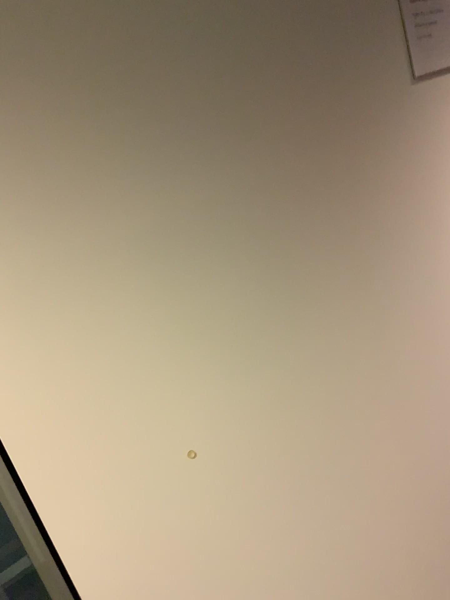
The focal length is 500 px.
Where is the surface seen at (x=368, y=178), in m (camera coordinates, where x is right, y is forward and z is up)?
(0.29, 1.00, 0.23)

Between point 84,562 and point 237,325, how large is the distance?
406mm

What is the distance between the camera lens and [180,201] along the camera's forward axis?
0.75 meters

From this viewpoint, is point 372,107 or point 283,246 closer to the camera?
point 283,246

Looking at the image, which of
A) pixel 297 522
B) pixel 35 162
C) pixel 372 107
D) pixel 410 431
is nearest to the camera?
pixel 35 162

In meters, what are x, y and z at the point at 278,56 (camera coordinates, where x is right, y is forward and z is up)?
(0.09, 0.85, 0.40)

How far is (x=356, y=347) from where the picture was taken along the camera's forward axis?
1.00 meters

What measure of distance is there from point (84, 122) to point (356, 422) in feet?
2.46

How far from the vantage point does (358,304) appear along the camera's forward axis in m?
1.00

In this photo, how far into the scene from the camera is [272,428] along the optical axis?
0.88 metres

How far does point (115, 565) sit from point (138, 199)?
524 mm

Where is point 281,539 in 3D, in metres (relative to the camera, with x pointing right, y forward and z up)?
(0.10, 0.90, -0.44)

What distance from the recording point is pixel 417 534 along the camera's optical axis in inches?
45.6

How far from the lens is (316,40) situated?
2.94 ft

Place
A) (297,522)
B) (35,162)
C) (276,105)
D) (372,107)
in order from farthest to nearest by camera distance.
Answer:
1. (372,107)
2. (297,522)
3. (276,105)
4. (35,162)

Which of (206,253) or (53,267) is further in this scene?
(206,253)

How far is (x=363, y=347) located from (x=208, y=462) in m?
0.40

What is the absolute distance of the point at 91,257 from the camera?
2.22 ft

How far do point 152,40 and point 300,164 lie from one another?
0.32 m

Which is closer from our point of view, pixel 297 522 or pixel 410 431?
pixel 297 522

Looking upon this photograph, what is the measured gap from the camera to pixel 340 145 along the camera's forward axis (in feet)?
3.10

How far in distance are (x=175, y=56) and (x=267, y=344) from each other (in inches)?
18.8

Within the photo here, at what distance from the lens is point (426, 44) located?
3.53 ft
